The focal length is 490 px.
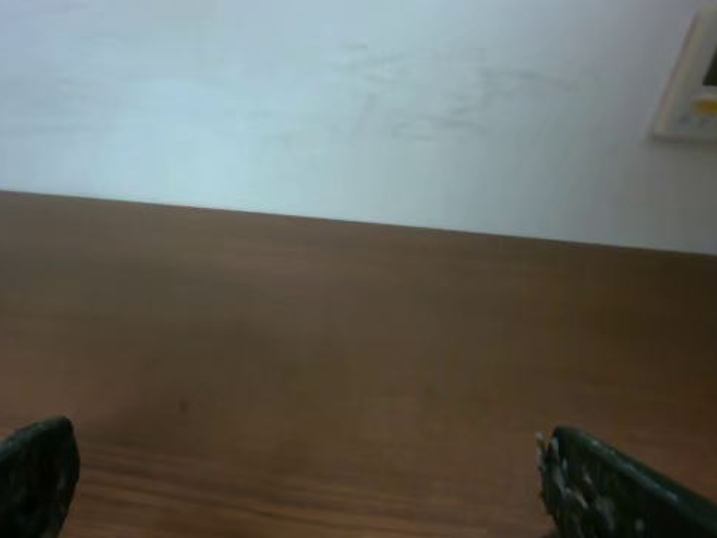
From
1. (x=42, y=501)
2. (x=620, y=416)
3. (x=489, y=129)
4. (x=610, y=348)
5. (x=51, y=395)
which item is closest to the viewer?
(x=42, y=501)

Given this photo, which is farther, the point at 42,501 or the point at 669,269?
the point at 669,269

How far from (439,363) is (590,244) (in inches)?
13.89

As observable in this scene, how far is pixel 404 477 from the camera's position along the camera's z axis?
29.9 centimetres

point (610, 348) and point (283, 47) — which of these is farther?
point (283, 47)

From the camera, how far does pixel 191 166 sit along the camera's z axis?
0.600 m

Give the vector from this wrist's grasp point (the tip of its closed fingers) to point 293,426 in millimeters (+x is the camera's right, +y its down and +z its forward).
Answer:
(-35, 71, 227)

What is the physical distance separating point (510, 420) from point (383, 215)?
1.111 feet

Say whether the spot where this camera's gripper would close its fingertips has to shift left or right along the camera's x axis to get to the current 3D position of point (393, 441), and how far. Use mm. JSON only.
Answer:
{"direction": "right", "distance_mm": 31}

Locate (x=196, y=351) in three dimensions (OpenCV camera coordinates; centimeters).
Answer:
(-12.9, 6.6, 37.4)

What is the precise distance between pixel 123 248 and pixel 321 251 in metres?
0.218

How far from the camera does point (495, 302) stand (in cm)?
49.3

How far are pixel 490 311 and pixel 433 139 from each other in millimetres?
225

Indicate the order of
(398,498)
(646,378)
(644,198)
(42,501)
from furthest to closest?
(644,198)
(646,378)
(398,498)
(42,501)

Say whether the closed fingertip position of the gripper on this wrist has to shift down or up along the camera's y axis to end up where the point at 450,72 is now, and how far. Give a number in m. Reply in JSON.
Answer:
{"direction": "up", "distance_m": 0.253}

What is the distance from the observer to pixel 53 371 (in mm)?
337

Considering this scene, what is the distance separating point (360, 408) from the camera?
0.344m

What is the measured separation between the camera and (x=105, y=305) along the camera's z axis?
1.358ft

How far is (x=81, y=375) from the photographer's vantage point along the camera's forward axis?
1.103 ft

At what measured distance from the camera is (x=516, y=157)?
59.5cm

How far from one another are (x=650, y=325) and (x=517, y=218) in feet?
0.666

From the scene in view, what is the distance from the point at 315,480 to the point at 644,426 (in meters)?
0.241

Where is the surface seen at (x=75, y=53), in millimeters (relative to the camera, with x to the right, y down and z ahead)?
(-330, -253, 535)

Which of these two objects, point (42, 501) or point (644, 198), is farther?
point (644, 198)

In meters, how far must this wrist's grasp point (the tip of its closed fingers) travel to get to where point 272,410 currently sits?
0.252

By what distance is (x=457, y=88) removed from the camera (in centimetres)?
55.7

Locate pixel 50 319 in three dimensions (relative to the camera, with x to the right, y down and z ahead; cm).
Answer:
(-26.2, 4.3, 38.8)
